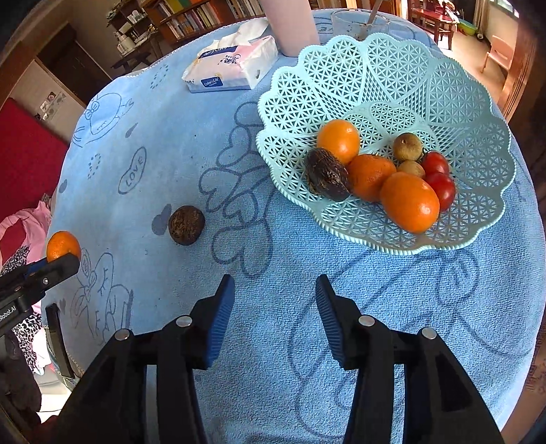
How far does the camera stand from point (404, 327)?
122mm

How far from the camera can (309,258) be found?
16.3 cm

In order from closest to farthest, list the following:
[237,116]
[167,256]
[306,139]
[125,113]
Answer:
[306,139]
[167,256]
[237,116]
[125,113]

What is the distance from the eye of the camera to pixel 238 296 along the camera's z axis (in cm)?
16.9

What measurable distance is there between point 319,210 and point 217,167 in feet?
0.445

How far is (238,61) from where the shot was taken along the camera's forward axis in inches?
8.40

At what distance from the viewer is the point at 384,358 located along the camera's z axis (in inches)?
2.14

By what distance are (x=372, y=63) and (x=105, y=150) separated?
1.622ft

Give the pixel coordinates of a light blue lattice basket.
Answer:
[433,83]

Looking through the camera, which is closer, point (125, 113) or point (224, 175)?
point (224, 175)

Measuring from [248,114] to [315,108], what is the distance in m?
0.084

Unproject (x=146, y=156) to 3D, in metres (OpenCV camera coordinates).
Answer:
(-0.191, -0.100, 0.277)

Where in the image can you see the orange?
(63, 246)

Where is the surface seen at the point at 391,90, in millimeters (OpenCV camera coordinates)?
(125, -139, 171)

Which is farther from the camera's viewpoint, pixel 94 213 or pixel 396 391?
pixel 94 213

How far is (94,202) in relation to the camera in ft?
0.979

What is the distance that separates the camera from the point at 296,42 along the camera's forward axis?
23.3 centimetres

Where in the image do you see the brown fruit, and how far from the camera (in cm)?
(187,225), 18.7 cm

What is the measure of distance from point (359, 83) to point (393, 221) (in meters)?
0.157

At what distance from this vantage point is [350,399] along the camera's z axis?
4.49 inches
